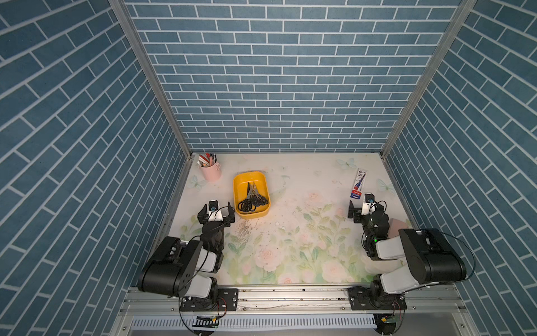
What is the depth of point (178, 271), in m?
0.446
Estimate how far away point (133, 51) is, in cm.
80.4
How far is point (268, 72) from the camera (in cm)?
89.9
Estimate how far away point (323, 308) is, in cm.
74.5
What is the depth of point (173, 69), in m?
0.891
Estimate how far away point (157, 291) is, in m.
0.429
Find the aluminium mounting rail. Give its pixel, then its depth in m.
(432, 298), 0.776 m
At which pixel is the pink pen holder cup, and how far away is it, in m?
(211, 173), 1.063 m
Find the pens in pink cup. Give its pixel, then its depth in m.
(207, 160), 1.063 m
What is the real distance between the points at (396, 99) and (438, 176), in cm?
41.3
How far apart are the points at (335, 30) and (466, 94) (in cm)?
52.6
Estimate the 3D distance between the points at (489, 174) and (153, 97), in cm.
131.9
